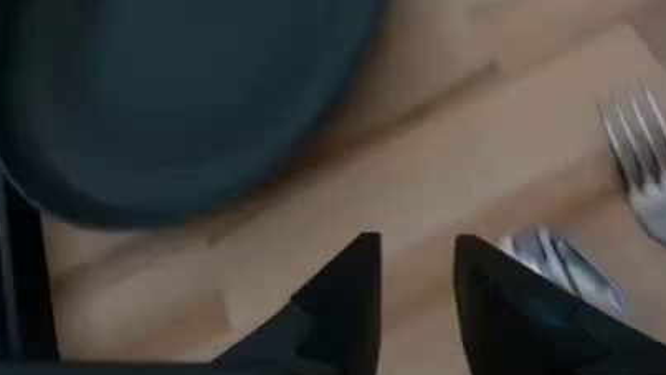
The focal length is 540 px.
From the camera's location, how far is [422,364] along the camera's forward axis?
20.4 cm

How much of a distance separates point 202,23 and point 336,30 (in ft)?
0.28

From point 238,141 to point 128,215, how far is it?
5.9 cm

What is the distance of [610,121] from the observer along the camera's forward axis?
19.1 cm

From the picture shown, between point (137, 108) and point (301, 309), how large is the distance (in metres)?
0.24

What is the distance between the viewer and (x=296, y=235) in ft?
0.79

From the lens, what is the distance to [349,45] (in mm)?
224

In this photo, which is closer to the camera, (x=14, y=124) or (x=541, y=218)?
(x=541, y=218)

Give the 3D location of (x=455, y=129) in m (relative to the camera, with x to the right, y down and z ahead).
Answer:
(0.051, -0.024, 0.217)

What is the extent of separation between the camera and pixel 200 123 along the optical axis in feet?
0.88

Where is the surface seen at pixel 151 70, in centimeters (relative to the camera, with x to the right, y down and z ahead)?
(-9.8, -6.4, 29.5)

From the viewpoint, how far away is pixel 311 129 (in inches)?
8.33

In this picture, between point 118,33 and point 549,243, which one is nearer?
point 549,243

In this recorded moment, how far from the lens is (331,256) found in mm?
230

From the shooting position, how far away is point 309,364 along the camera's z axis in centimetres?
5.8

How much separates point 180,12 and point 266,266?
151 millimetres

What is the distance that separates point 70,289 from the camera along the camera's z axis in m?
0.29

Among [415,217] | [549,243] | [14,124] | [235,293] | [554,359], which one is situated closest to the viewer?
[554,359]

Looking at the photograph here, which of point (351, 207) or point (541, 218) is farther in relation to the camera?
point (351, 207)

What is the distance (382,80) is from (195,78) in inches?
4.03

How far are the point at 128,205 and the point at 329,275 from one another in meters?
0.19

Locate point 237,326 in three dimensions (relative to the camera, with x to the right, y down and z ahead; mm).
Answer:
(-42, 62, 244)

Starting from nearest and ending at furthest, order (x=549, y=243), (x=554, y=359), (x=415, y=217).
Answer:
(x=554, y=359) < (x=549, y=243) < (x=415, y=217)
